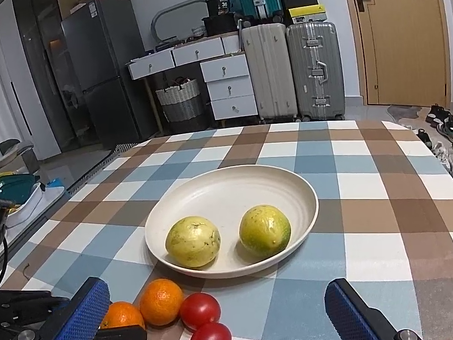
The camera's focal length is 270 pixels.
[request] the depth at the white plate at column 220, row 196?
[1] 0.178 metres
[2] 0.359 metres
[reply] 2
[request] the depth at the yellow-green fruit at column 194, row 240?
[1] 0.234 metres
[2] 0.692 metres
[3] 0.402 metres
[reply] 1
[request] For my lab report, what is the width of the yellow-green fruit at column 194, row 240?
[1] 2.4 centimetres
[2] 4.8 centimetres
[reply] 2
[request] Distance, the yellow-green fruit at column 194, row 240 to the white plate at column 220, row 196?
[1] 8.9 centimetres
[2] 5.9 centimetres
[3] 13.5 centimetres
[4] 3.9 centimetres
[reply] 3
